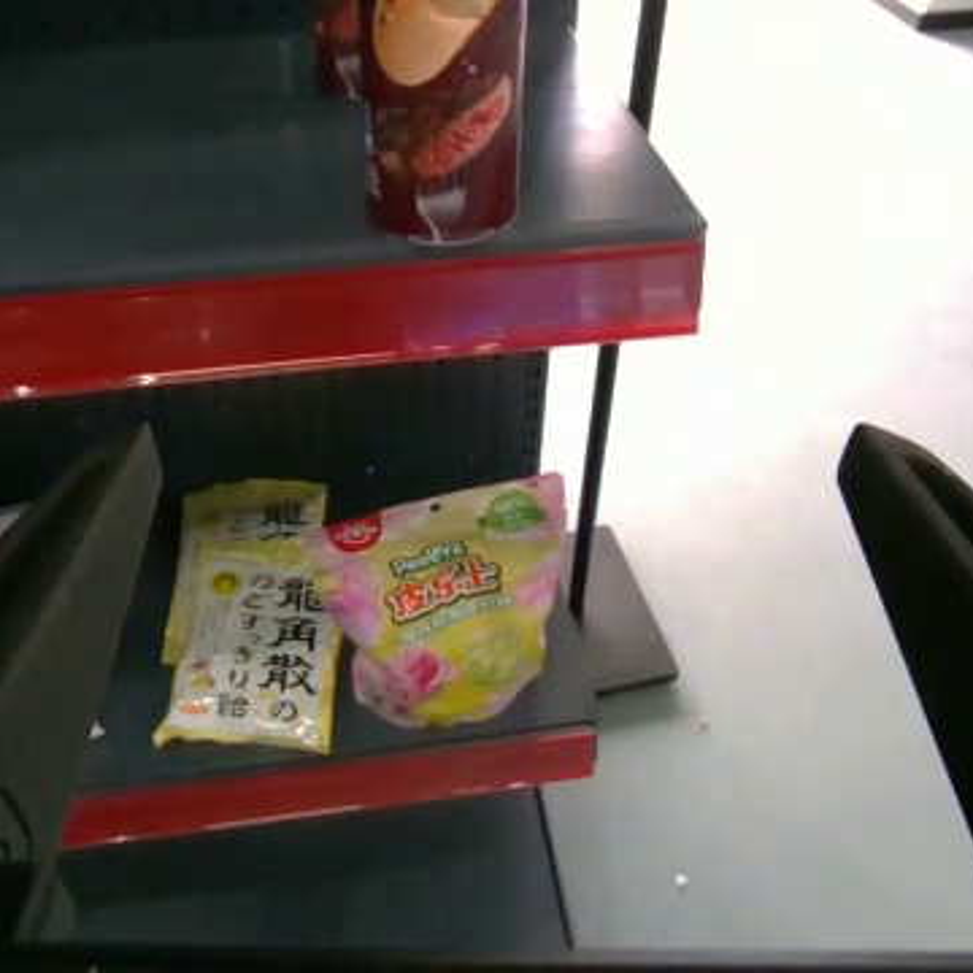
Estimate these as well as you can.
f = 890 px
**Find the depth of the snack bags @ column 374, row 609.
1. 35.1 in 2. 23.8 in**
2

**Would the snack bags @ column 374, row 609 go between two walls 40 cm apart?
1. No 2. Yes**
2

